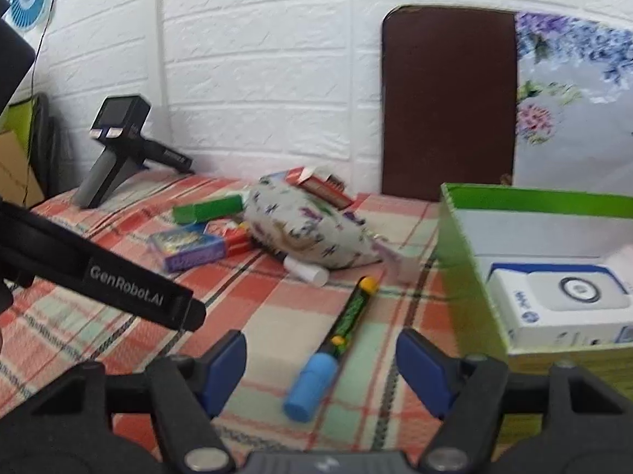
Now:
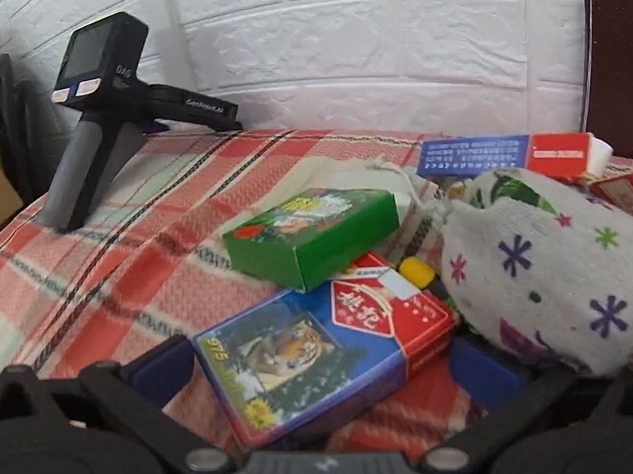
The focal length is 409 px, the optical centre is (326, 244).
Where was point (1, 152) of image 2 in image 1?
[30, 162]
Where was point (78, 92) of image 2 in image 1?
[108, 134]
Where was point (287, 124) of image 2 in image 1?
[219, 174]
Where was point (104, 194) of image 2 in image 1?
[110, 195]
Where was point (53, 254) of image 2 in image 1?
[78, 217]
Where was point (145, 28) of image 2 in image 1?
[149, 105]
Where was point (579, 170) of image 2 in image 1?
[297, 178]
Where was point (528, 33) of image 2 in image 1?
[350, 128]
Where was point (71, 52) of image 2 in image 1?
[104, 109]
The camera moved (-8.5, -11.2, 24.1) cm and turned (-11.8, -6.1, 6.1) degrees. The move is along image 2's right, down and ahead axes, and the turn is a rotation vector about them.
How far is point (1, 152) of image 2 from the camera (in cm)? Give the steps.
Same point in image 1: (30, 162)
Lens distortion: too large to triangulate
Depth by eye ≈ 44.8 cm
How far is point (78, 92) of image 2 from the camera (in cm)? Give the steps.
Same point in image 1: (108, 134)
Lens distortion: too large to triangulate
Depth by eye ≈ 26.6 cm
